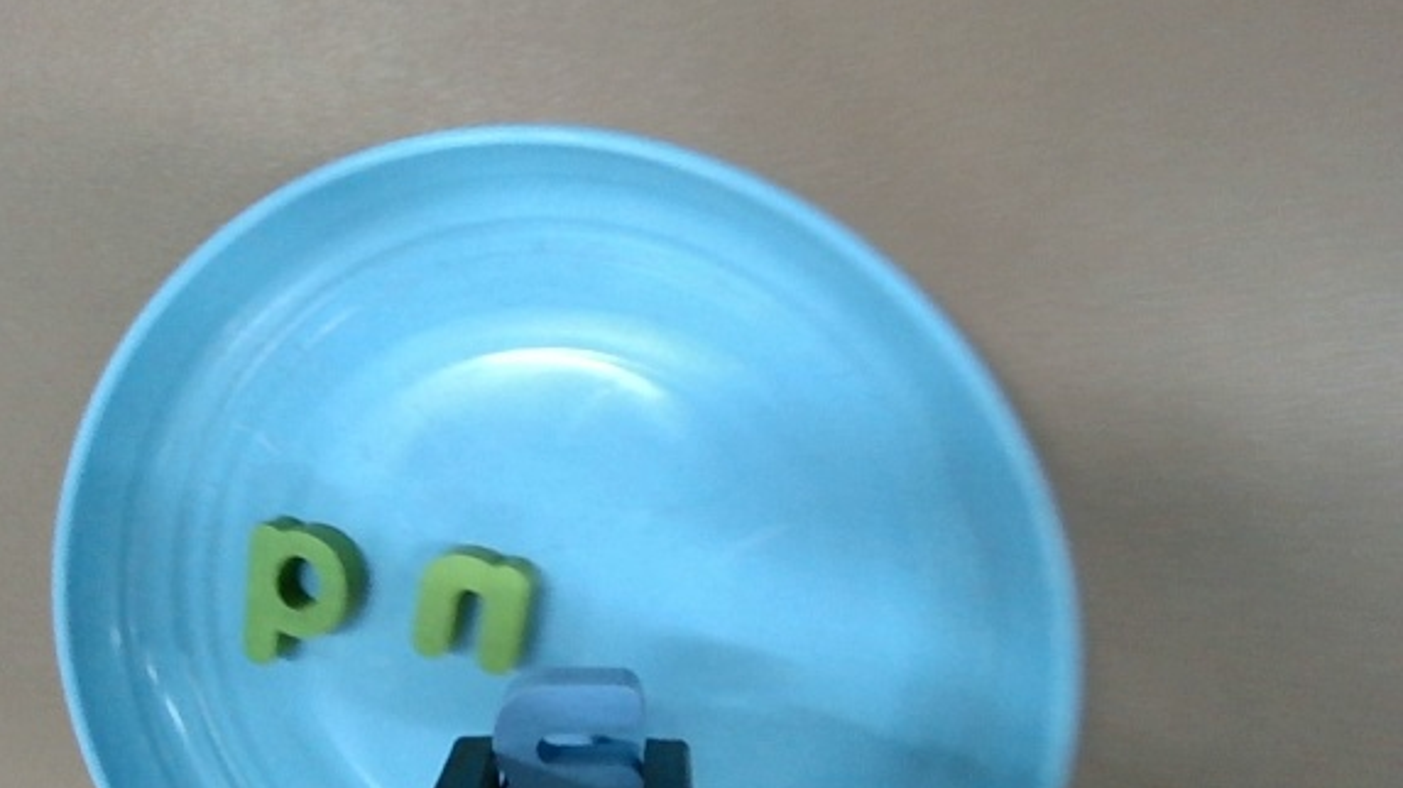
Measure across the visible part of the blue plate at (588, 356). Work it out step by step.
Actual size ≈ 18.8 cm
Edges: (65, 494), (1060, 539)
Size in the image = √((1060 - 65)² + (539 - 494)²) = 996 px
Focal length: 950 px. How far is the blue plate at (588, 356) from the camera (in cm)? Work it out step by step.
Distance from the camera = focal length · actual size / size in the image = 950 · 18.8 / 996 = 17.9 cm
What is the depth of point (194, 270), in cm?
17.6
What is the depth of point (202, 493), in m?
0.206
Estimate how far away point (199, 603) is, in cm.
21.2
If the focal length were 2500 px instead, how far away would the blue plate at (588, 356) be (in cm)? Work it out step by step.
Distance from the camera = focal length · actual size / size in the image = 2500 · 18.8 / 996 = 47.2 cm
